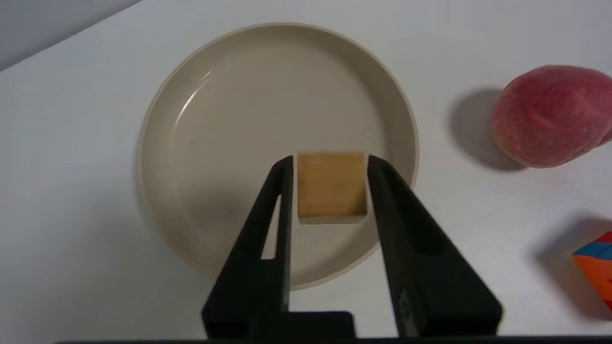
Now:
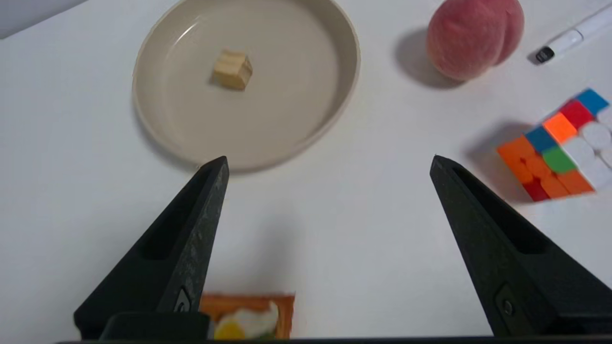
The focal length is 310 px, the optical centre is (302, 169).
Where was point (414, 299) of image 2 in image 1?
out of view
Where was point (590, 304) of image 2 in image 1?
on the gripper
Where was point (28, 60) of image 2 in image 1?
out of view
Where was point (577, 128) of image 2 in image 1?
out of view
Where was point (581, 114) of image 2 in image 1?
out of view
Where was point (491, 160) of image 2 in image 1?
[564, 265]
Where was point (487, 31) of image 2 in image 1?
[587, 133]
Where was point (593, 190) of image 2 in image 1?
out of view
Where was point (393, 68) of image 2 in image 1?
[447, 141]
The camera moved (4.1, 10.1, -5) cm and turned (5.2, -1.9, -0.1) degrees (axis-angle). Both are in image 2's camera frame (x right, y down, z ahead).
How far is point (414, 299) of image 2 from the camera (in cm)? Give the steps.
Same point in image 1: out of view, so can't triangulate
Estimated depth: about 23.5 cm
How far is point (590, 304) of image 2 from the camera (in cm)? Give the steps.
Same point in image 1: it moves with the camera, so can't triangulate
Estimated depth: about 6.2 cm
